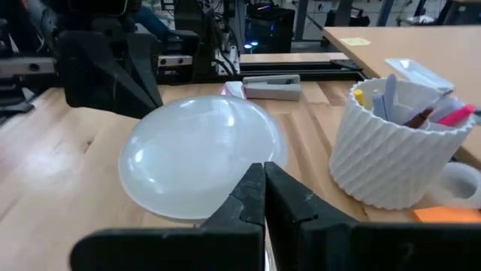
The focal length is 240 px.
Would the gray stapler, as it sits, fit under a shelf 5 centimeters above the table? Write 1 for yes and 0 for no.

1

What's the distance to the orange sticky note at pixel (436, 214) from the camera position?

28.2 centimeters

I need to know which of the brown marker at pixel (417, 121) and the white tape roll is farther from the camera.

The white tape roll

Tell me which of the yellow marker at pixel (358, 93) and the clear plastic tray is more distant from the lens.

The clear plastic tray

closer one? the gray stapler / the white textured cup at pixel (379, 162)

The white textured cup

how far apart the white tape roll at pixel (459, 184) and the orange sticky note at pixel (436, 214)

4.9 centimeters

